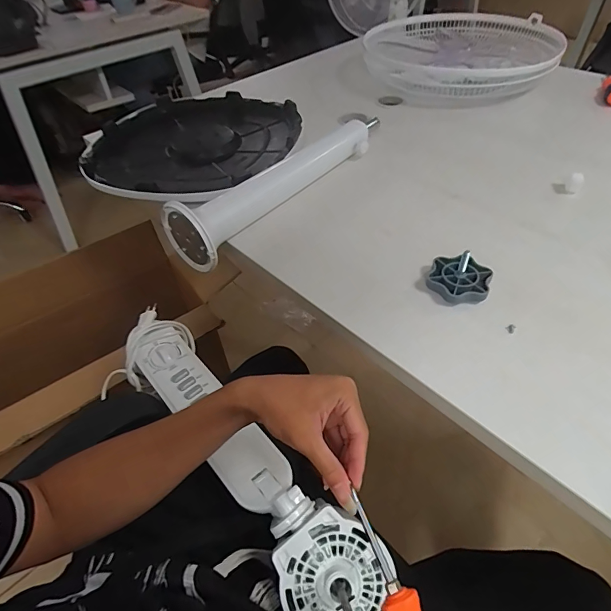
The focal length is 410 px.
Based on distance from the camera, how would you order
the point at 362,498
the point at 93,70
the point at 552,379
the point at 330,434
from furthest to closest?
the point at 93,70 → the point at 362,498 → the point at 552,379 → the point at 330,434

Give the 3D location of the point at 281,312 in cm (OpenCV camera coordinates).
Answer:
(-9.4, 2.5, 157.2)

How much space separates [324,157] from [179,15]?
1.430 meters

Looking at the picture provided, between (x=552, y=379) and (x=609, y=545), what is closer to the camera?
(x=552, y=379)

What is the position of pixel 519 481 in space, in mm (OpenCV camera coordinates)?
(520, 427, 990)

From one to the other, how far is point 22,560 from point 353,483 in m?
0.292

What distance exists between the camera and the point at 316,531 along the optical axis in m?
0.429

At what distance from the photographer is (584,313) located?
464mm

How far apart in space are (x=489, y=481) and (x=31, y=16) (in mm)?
2135

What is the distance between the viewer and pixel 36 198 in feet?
7.135

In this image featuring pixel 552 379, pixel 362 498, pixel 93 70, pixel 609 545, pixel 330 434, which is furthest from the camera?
pixel 93 70

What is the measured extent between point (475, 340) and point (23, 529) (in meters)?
0.478

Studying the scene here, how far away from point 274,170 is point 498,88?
23.38 inches

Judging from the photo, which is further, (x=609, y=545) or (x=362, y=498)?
(x=362, y=498)

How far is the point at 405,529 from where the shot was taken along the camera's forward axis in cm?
104.7

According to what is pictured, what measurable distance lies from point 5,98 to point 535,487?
2111 mm

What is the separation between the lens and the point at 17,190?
2.049 metres

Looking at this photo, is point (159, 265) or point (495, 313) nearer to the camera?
point (495, 313)

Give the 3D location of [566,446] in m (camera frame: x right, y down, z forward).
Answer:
(0.268, 0.145, 0.420)

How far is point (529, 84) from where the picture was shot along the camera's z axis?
0.910 m

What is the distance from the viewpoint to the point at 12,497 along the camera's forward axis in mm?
334

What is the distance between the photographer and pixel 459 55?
100.0cm

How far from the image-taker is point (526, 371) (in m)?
0.455
